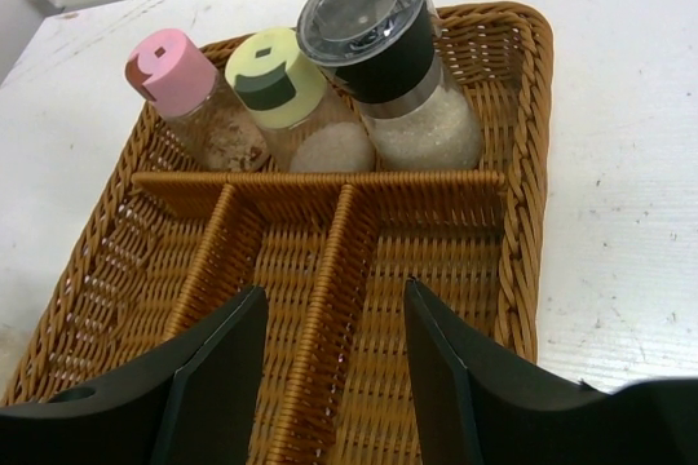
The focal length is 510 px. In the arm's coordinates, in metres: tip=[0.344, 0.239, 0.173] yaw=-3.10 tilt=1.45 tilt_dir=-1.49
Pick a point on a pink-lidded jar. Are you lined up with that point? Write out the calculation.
Pink-lidded jar: at (169, 70)
Where the gripper would land, going straight down: (447, 409)
Error right in the picture ≈ -0.121 m
Error up in the picture ≈ 0.182 m
Picture right, in the arm's axes = (cos(yaw), sin(yaw)) = (cos(-3.10), sin(-3.10)) = (-0.999, -0.042)
Picture up, in the arm's axes = (-sin(yaw), cos(yaw)) = (0.042, -0.999)
Move = error right × picture right + error up × picture up = -0.121 × (-0.999, -0.042) + 0.182 × (0.042, -0.999) = (0.129, -0.177) m
Goal = tip + move = (0.344, 0.239) + (0.129, -0.177) = (0.473, 0.062) m
Distance to move = √(0.129² + (-0.177)²) = 0.219 m
Lined up (within 0.02 m)? 0.219 ≥ 0.02, so no
